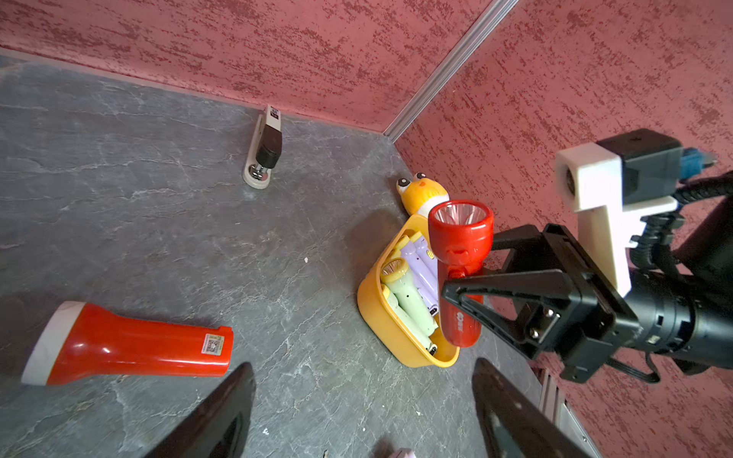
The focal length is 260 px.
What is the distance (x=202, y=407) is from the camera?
7.2 centimetres

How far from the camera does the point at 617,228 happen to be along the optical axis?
150 millimetres

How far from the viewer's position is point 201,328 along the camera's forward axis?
0.733ft

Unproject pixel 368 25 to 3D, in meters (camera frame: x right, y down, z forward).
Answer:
(0.009, -0.345, 0.470)

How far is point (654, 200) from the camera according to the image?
0.461ft

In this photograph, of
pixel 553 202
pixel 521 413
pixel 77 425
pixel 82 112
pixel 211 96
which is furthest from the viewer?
pixel 553 202

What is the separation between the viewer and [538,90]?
0.58 m

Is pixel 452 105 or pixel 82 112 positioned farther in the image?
pixel 452 105

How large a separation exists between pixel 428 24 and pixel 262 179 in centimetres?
47.1

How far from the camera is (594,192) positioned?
0.14m

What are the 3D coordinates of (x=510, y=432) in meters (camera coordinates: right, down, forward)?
(0.042, 0.055, 0.073)

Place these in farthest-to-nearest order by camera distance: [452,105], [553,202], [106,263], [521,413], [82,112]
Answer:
[452,105], [553,202], [82,112], [106,263], [521,413]

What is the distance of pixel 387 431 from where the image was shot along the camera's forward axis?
1.011 ft

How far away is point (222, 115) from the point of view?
0.40 meters

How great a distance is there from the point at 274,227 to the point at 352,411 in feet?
0.77

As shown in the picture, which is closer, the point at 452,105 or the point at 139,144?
the point at 139,144

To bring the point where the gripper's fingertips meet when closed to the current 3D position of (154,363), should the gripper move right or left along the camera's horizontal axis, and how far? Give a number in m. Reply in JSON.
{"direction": "left", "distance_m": 0.156}

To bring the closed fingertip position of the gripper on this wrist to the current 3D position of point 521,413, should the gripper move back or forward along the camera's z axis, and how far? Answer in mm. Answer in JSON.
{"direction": "back", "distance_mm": 27}

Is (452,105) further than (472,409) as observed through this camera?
Yes

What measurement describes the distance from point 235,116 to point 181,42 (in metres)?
0.10

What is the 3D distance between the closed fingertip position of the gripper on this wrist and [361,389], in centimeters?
25.8

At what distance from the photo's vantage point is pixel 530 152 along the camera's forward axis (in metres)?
0.60

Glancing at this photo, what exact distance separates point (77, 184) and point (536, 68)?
2.595 feet

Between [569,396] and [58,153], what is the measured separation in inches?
38.59

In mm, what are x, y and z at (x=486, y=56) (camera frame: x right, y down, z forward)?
(302, -394, 635)

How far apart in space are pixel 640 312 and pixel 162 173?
449mm

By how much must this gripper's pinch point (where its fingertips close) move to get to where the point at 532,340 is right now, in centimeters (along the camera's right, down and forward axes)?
(11.9, 2.4, 8.7)
